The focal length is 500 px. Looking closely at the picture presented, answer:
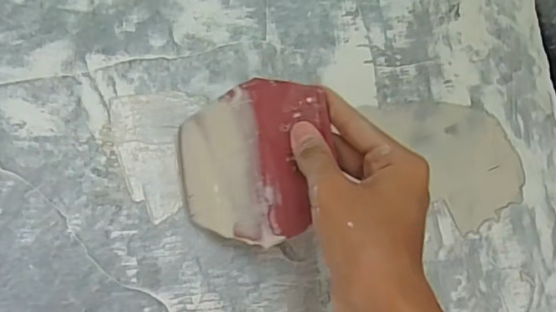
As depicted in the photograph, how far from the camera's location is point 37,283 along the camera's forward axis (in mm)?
278

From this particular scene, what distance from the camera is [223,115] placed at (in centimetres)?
31.5

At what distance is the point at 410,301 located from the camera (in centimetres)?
22.8

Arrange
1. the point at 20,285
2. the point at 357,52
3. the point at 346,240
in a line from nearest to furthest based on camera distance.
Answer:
1. the point at 346,240
2. the point at 20,285
3. the point at 357,52

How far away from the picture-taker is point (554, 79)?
45.5 centimetres

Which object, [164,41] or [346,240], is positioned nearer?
[346,240]

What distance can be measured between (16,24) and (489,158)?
1.177ft

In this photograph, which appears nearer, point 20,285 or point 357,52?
point 20,285

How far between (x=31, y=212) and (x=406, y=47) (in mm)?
302

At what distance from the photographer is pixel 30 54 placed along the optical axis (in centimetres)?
30.6

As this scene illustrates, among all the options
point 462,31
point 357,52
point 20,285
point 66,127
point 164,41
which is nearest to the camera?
point 20,285

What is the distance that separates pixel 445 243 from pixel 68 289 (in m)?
0.260

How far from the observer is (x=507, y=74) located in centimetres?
43.3

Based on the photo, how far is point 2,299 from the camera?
27.0 centimetres

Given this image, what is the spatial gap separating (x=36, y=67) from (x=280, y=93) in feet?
0.494

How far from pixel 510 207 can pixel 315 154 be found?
20.8cm

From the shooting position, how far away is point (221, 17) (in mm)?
360

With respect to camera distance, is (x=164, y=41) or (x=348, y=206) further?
(x=164, y=41)

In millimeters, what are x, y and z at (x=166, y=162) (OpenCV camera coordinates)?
(-71, 4, 319)

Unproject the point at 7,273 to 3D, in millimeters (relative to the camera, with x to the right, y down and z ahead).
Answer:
(-149, 65, 274)

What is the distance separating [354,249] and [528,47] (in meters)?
0.320

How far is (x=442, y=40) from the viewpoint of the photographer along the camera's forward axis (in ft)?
1.386

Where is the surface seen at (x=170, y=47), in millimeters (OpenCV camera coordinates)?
(-73, -74, 340)
